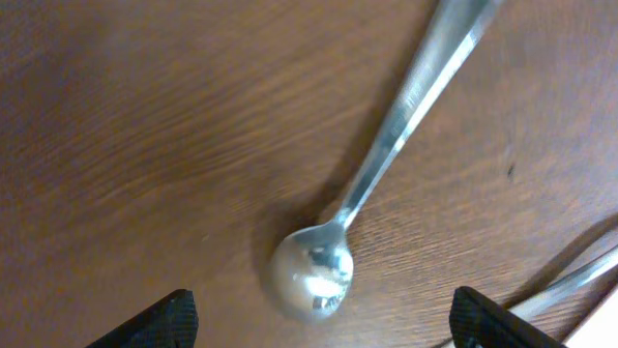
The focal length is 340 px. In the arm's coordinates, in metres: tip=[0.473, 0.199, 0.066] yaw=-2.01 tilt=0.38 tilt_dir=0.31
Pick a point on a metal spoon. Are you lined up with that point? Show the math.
Metal spoon: at (312, 259)
Spot straight below the gripper: (363, 230)
Error right in the image ≈ -0.021 m
Error up in the image ≈ -0.011 m
Image right, in the arm's axes = (cos(yaw), sin(yaw)) = (cos(-2.01), sin(-2.01)) = (-0.425, -0.905)
Image up, in the arm's axes = (-sin(yaw), cos(yaw)) = (0.905, -0.425)
Move = error right · image right + error up · image up = -0.021 · (-0.425, -0.905) + (-0.011) · (0.905, -0.425) = (-0.001, 0.024) m
Target = tip + move = (0.473, 0.199) + (-0.001, 0.024) = (0.472, 0.223) m
Length of the move = √((-0.001)² + 0.024²) = 0.024 m
Lined up (within 0.02 m)? 0.024 ≥ 0.02, so no
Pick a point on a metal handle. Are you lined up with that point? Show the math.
Metal handle: at (462, 19)
Spot straight below the gripper: (363, 230)
Error right in the image ≈ 0.038 m
Error up in the image ≈ 0.093 m
Image right, in the arm's axes = (cos(yaw), sin(yaw)) = (cos(-2.01), sin(-2.01)) = (-0.425, -0.905)
Image up, in the arm's axes = (-sin(yaw), cos(yaw)) = (0.905, -0.425)
Move = error right · image right + error up · image up = 0.038 · (-0.425, -0.905) + 0.093 · (0.905, -0.425) = (0.068, -0.074) m
Target = tip + move = (0.473, 0.199) + (0.068, -0.074) = (0.541, 0.125) m
Length of the move = √(0.068² + (-0.074)²) = 0.100 m
Lined up (within 0.02 m)? 0.100 ≥ 0.02, so no
